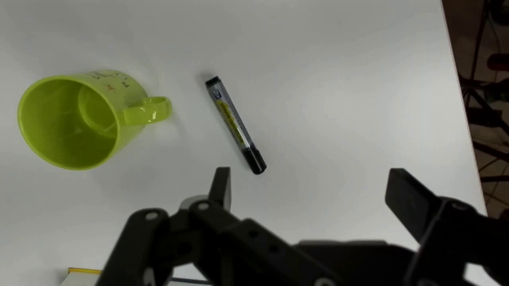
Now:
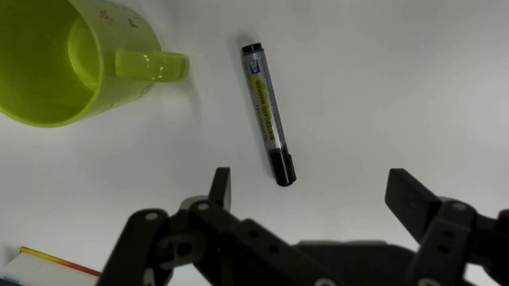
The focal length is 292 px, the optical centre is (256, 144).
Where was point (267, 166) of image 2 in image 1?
[243, 162]
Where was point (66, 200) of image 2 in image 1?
[97, 222]
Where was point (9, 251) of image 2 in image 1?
[59, 274]
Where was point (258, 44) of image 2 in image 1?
[216, 77]
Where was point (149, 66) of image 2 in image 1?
[145, 113]
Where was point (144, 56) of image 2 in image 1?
[141, 108]
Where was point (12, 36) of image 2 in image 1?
[47, 112]
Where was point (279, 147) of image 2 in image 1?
[248, 146]
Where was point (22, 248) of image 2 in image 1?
[70, 268]
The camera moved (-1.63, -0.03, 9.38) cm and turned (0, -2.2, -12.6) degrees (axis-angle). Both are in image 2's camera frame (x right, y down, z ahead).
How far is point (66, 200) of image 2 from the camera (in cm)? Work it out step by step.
Same point in image 1: (97, 222)
Lens distortion: small
With the camera's turn undone = (97, 222) rotated by (0, 2.2, 12.6) degrees = (98, 186)
Parallax in x = 98 - 66 = 32 px
Pixels from centre = 98 - 256 = -158 px
Depth = (focal length * move right - pixels from centre * move ahead) / parallax = (292 * (-1.63) - (-158) * 9.38) / 32 = (-475.96 - (-1482.04)) / 32 = 1006.08 / 32 = 31.4 cm
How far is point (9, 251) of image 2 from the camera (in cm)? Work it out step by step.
Same point in image 1: (59, 274)
Lens distortion: small
With the camera's turn undone = (59, 274) rotated by (0, 2.2, 12.6) degrees = (52, 227)
Parallax in x = 52 - 9 = 43 px
Pixels from centre = 52 - 256 = -204 px
Depth = (focal length * move right - pixels from centre * move ahead) / parallax = (292 * (-1.63) - (-204) * 9.38) / 43 = (-475.96 - (-1913.52)) / 43 = 1437.56 / 43 = 33.4 cm
